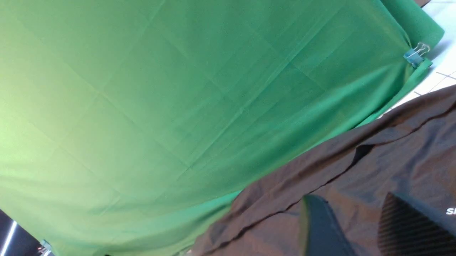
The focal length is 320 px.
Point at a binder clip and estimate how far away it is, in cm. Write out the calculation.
Location: (414, 55)
Edge pixels: (409, 62), (426, 44)
Span in pixels = sqrt((426 - 409)^2 + (62 - 44)^2) = 25 px
Physical span ≈ 4.6 cm
Depth = focal length * physical span / span in pixels = 320 * 4.6 / 25 = 58.9 cm
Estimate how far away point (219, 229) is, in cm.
74.3
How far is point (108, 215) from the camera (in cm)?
82.1
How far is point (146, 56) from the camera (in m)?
0.63
